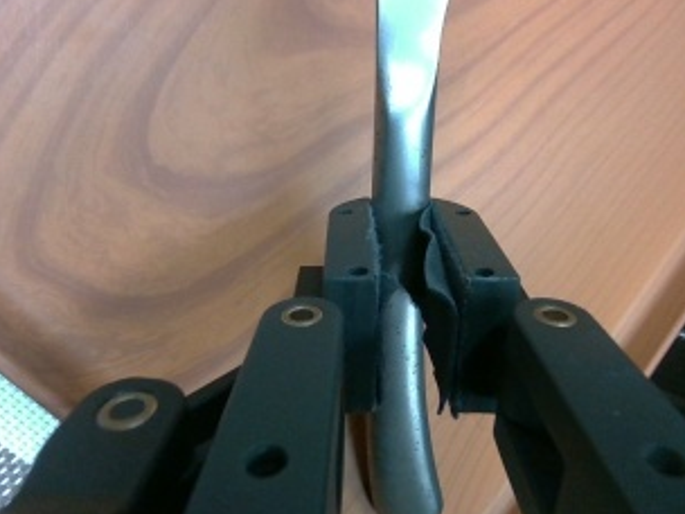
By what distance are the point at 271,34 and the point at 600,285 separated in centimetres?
13.0

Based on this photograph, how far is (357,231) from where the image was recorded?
0.09 meters

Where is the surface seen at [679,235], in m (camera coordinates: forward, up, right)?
(0.175, 0.008, 0.125)

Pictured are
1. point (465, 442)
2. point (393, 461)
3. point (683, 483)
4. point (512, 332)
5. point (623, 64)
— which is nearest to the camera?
point (683, 483)

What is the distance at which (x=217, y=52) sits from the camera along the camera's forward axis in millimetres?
119

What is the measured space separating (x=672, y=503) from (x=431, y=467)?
7.6cm

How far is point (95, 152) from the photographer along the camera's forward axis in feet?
0.36

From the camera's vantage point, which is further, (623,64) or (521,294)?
(623,64)

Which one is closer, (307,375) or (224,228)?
(307,375)

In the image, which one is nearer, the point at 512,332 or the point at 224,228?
the point at 512,332

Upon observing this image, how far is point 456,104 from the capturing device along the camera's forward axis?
142 millimetres

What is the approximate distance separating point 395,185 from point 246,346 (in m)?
0.06

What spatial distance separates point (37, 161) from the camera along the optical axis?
0.11 metres

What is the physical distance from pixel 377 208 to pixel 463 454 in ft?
0.28

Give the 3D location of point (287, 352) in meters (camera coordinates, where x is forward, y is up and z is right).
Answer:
(0.067, -0.013, -0.007)

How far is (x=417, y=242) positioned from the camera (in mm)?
100

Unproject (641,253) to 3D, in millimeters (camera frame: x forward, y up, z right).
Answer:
(169, 1, 106)

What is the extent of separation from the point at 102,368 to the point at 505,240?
4.51 inches

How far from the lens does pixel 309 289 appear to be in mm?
93

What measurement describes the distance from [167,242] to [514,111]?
108mm

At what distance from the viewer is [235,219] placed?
121 millimetres

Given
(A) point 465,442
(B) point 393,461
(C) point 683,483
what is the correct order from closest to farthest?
(C) point 683,483 < (B) point 393,461 < (A) point 465,442

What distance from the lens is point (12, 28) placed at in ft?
0.34
